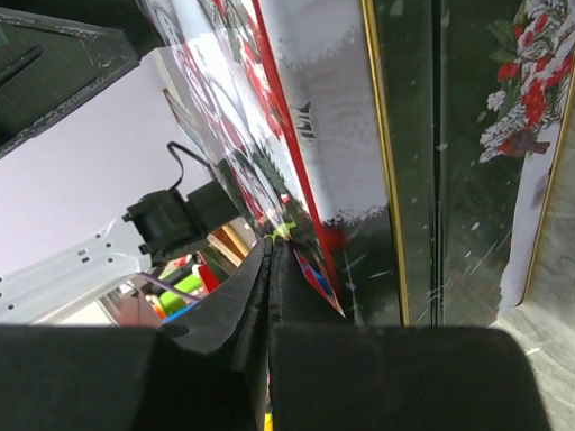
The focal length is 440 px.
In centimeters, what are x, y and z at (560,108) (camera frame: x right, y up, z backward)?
(6.5, 2.6, -10.3)

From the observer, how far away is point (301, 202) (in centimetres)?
9.3

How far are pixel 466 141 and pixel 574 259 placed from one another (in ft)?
0.230

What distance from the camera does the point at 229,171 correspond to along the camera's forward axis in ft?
0.634

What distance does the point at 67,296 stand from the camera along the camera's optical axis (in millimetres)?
512

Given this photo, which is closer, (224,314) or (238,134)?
(224,314)

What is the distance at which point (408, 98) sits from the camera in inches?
3.02

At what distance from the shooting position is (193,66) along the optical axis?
0.454 ft

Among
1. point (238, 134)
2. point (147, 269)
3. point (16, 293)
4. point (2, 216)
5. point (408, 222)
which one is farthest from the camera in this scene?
point (2, 216)

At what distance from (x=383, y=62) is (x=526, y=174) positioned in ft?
0.213

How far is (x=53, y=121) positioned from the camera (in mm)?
177

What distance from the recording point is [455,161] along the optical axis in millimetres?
94

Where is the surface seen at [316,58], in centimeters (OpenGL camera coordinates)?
(0.4, 2.3, -6.4)

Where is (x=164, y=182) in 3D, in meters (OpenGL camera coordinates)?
(-0.247, 0.067, -0.884)

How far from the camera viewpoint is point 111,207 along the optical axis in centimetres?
85.7

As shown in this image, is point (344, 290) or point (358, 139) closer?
point (358, 139)

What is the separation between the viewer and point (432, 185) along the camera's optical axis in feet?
0.312

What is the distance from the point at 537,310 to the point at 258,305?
12.4 centimetres

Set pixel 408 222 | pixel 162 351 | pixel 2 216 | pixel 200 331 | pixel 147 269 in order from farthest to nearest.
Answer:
pixel 2 216, pixel 147 269, pixel 408 222, pixel 200 331, pixel 162 351

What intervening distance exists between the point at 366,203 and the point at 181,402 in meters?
0.056

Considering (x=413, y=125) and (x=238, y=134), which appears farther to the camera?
(x=238, y=134)

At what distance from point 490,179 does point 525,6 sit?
41 mm

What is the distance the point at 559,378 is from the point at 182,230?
0.461 m
